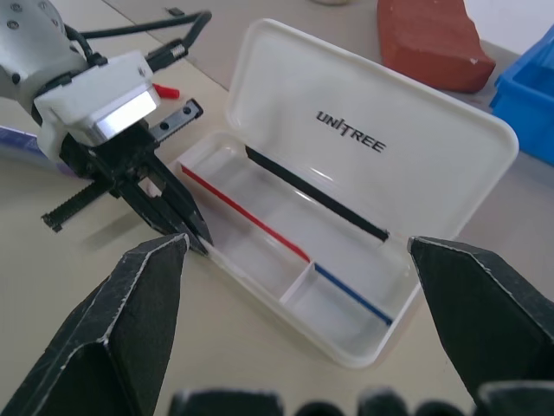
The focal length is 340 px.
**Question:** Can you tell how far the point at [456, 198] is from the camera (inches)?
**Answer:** The depth is 8.8 in.

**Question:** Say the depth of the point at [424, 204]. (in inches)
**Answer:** Depth: 9.3 in.

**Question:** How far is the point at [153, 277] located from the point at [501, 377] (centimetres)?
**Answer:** Approximately 7.3 cm.

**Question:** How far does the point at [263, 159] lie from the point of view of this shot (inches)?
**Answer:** The point at [263, 159] sits about 11.5 in away.

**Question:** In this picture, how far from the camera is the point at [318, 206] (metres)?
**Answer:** The depth is 0.272 m.

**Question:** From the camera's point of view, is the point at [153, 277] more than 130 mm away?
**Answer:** No

